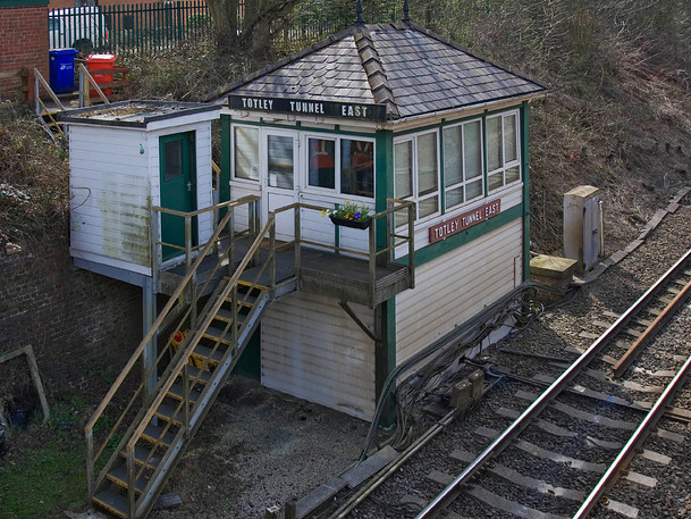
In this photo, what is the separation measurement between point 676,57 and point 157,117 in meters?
27.3

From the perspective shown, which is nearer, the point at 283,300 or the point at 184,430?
the point at 184,430

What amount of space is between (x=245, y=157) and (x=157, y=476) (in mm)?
4980

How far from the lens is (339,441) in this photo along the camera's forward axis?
1122 centimetres

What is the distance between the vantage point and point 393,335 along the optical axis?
37.8 feet

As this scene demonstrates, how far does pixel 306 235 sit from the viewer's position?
12.1 meters

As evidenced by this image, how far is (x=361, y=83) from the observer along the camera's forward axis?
37.6ft

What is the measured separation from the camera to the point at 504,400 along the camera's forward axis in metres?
11.7

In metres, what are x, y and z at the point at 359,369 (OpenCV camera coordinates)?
(0.18, 1.44, 11.72)

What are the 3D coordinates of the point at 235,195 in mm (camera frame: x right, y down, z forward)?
(-1567, -904, 12692)

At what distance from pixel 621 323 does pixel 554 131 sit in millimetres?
9625

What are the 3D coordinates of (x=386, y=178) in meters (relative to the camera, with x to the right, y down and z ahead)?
(0.51, -1.01, 11.19)

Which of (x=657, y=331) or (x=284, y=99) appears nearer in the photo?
(x=284, y=99)

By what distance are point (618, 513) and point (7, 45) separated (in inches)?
477

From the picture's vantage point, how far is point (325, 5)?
72.8 ft

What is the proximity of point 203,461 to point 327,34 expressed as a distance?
14.5m

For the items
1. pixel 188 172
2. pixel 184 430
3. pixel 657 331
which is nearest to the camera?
pixel 184 430

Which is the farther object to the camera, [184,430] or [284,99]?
[284,99]

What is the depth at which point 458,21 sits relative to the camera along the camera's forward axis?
81.7 ft

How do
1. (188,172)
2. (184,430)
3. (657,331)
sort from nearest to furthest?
(184,430) < (188,172) < (657,331)

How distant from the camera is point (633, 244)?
18.6m

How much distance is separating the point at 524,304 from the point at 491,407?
384 cm

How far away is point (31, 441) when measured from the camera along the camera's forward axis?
10.7m
